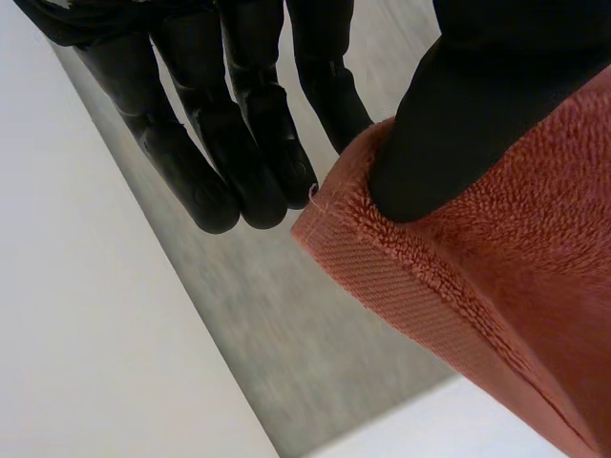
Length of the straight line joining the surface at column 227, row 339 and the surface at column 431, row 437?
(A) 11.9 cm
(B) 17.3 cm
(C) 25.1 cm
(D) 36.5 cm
(D)
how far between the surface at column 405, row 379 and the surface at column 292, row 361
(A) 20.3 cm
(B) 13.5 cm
(A)
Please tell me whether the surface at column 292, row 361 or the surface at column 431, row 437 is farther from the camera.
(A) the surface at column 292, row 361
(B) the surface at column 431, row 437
(A)
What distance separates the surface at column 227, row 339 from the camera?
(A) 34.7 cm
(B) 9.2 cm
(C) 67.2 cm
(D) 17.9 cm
(C)
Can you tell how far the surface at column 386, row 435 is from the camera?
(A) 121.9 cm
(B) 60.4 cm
(B)
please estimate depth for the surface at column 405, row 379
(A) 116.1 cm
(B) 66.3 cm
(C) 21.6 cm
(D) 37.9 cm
(B)
